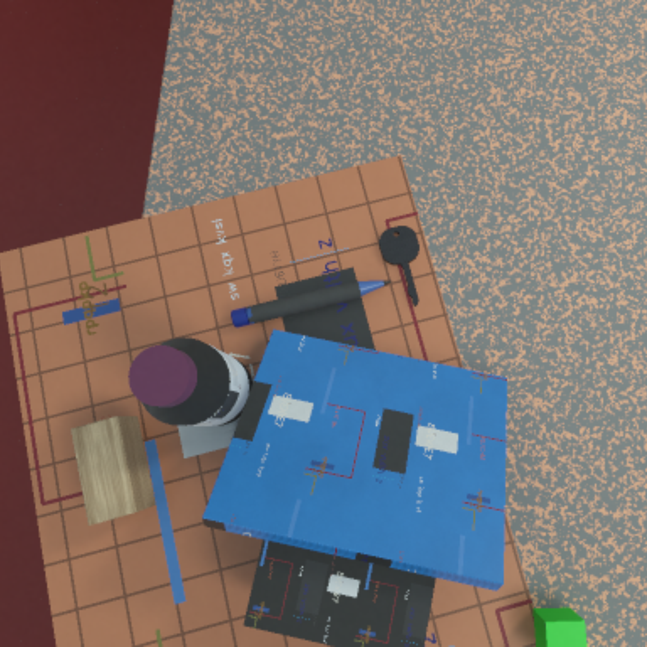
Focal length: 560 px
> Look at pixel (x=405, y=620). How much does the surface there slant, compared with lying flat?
Approximately 0 deg
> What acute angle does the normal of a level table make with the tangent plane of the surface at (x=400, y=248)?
Approximately 90 deg
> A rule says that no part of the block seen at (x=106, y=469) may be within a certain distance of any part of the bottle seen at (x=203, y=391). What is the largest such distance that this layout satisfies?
Approximately 3.2 centimeters
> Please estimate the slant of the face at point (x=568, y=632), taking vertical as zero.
Approximately 90 deg
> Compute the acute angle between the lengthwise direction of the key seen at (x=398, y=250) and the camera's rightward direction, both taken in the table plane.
Approximately 77 deg
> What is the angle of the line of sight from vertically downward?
Approximately 11 deg
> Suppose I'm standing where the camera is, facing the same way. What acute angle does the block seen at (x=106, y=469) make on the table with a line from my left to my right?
Approximately 75 deg
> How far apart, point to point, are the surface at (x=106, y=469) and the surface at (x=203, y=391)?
Approximately 10.3 centimeters
